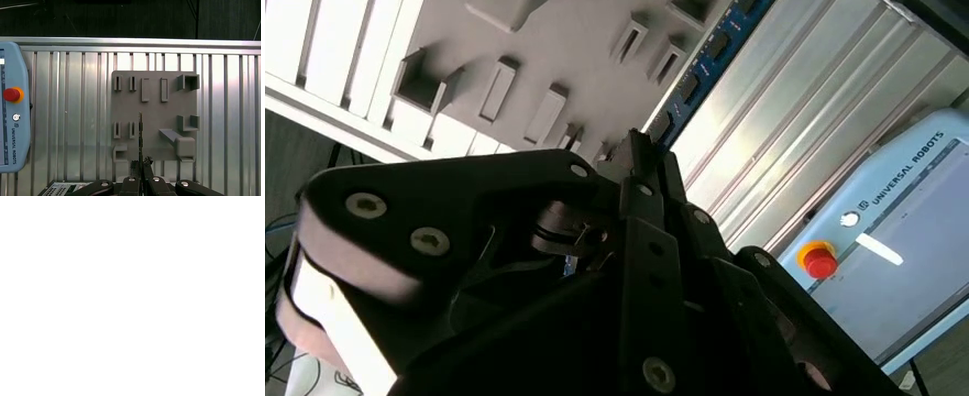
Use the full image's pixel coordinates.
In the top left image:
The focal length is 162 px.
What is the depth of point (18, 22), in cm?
119.5
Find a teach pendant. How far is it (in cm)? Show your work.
Pixel: (12, 110)
Edge pixels: (15, 43), (15, 172)
Span in pixels = 172 - 43 = 129 px
Actual span: about 28.9 cm
Depth = focal length * actual span / span in pixels = 162 * 28.9 / 129 = 36.3 cm
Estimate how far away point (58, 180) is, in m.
0.389
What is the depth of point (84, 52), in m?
0.400
